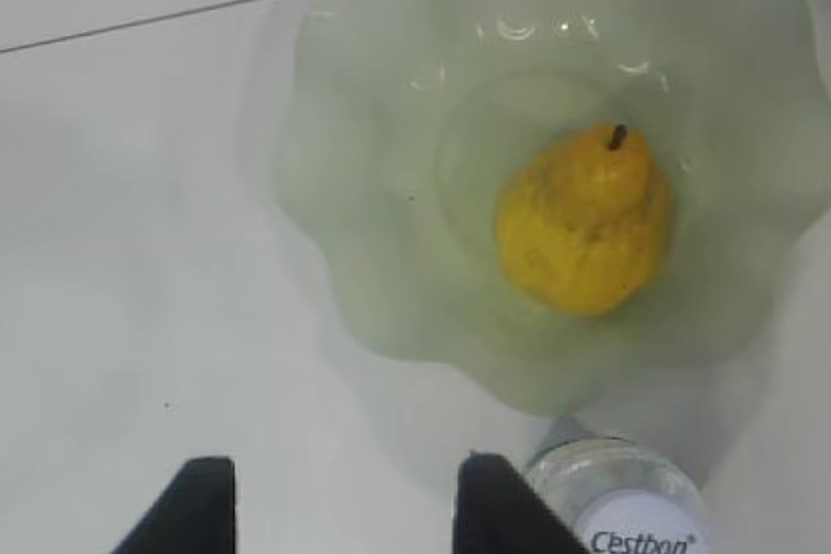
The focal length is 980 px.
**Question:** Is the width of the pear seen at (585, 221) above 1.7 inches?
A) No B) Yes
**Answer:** B

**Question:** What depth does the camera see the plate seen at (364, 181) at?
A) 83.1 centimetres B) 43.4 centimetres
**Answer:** B

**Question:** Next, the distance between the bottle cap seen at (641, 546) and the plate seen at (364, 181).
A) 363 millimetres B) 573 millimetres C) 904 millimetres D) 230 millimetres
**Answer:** D

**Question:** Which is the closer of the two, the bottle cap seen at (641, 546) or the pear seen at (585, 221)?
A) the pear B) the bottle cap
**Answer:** B

